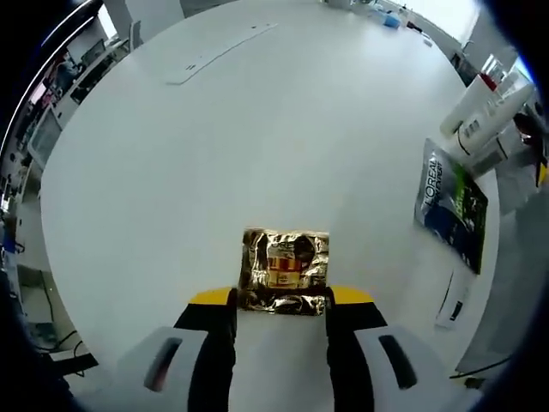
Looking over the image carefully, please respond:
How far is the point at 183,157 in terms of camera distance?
155 mm

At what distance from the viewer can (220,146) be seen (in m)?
0.156

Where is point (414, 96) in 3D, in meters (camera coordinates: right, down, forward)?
(0.215, -0.172, 0.184)

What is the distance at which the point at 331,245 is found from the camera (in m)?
0.131

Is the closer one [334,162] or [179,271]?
[179,271]

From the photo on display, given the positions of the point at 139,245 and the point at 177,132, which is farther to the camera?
the point at 177,132

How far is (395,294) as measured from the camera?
0.117m

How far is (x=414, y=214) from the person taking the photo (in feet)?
0.441

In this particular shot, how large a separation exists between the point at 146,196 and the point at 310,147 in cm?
16.5

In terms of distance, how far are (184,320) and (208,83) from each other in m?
0.252

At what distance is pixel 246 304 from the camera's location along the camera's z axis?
11.8 cm

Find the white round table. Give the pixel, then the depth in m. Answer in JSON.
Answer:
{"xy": [214, 146], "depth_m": 0.156}

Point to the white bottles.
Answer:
(485, 116)

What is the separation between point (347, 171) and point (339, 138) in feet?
0.115

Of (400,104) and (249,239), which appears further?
(400,104)

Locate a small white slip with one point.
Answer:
(451, 299)

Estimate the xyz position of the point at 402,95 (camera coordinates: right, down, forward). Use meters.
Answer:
(0.183, -0.162, 0.182)

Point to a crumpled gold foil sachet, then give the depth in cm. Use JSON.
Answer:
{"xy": [284, 270], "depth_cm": 12.5}

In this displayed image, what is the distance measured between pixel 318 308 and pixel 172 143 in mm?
204

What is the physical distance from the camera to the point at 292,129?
160 mm

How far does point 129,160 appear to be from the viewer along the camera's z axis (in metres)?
0.158
